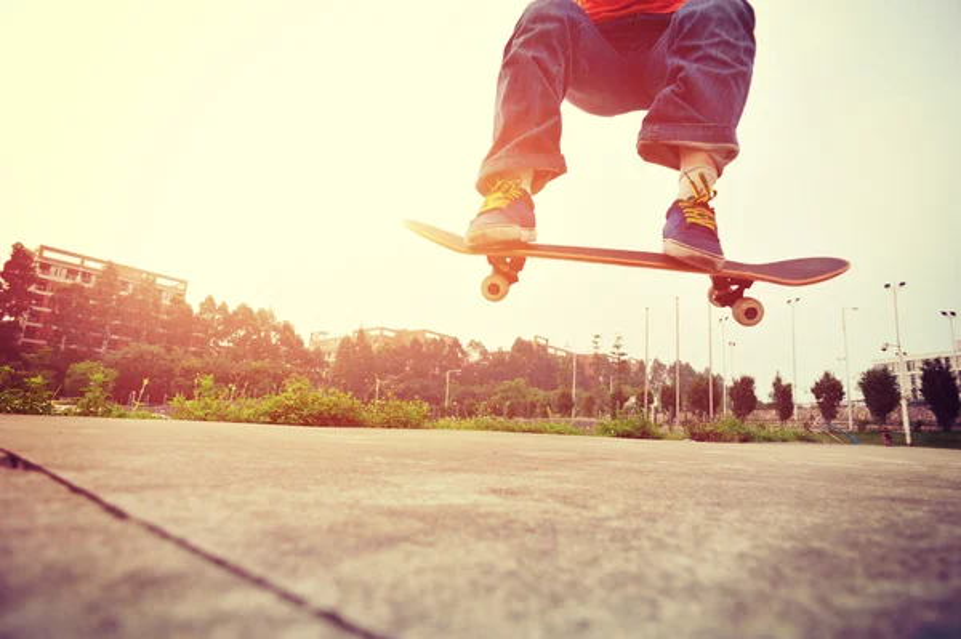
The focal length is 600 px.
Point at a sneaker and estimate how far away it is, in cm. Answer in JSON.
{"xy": [694, 233], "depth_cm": 108.8}
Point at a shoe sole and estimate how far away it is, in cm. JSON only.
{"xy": [498, 236], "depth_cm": 107.6}
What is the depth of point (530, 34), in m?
1.123
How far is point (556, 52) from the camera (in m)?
1.118
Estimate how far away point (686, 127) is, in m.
1.056
